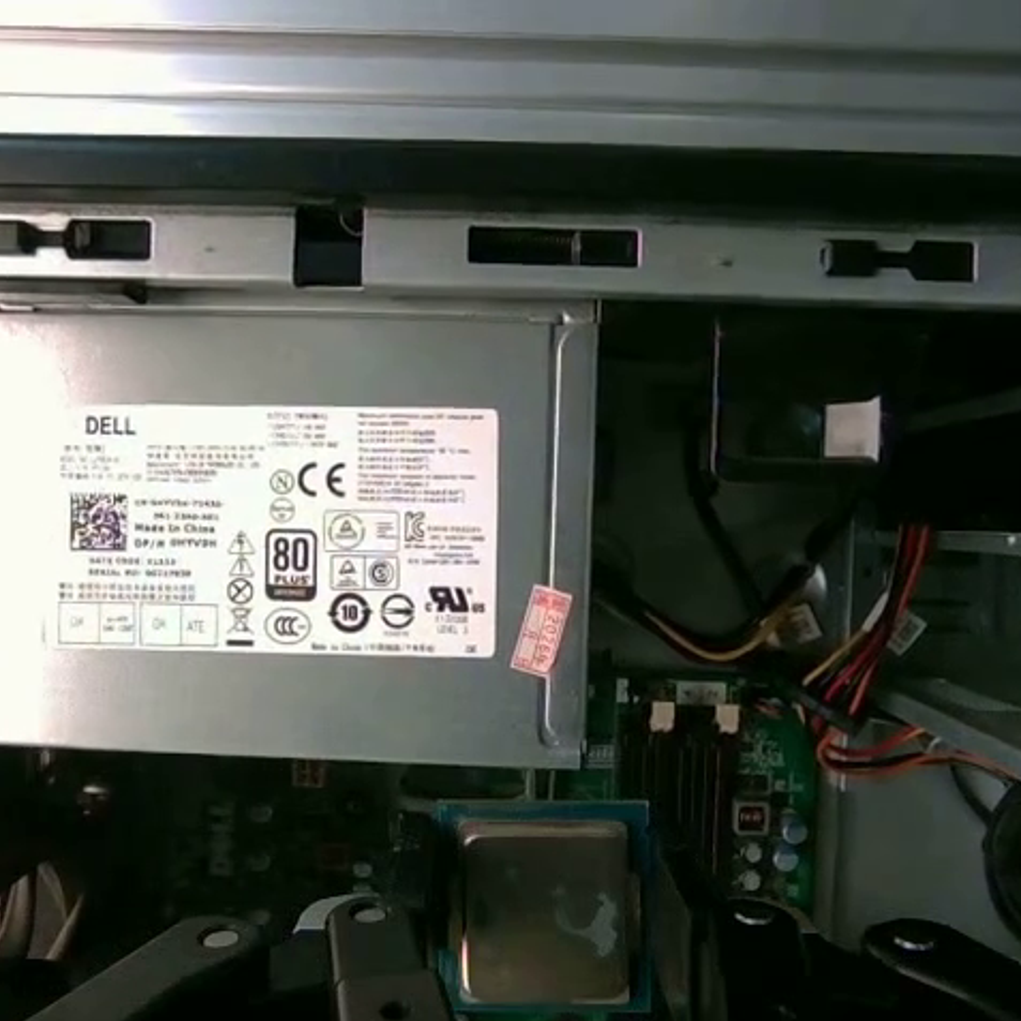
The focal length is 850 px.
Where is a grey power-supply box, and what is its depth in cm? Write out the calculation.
Pixel: (277, 529)
Edges: (219, 751), (234, 308)
Span in pixels = √((234 − 219)² + (751 − 308)²) = 443 px
True span ≈ 7.7 cm
Depth = focal length × true span ÷ span in pixels = 850 × 7.7 ÷ 443 = 14.8 cm
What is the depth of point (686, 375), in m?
0.293
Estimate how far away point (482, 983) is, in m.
0.144
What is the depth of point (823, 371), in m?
0.146
